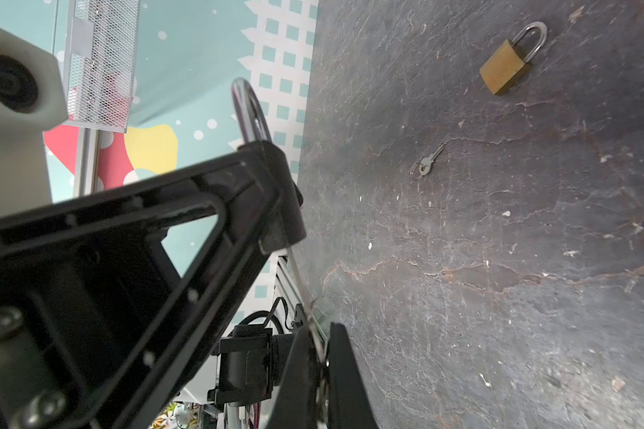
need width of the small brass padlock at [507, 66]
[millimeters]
Approx. 23 mm

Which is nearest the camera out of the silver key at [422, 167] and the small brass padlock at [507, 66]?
The small brass padlock

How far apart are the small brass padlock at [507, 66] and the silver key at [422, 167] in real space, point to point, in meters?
Approx. 0.102 m

